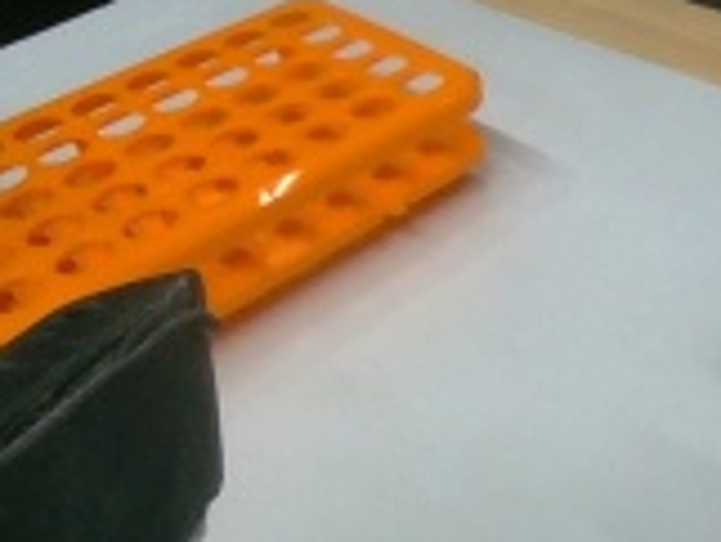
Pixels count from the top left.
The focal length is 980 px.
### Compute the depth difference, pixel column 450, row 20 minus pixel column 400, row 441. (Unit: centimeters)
About 21.7 centimeters further away.

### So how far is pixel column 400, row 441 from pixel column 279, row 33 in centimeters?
Best guess: 20.3 centimeters.

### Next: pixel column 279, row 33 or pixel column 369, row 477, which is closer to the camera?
Pretty sure it's pixel column 369, row 477.

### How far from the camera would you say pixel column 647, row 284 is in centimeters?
Looks like 33.3 centimeters.

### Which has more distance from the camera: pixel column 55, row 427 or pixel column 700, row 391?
I think pixel column 700, row 391.

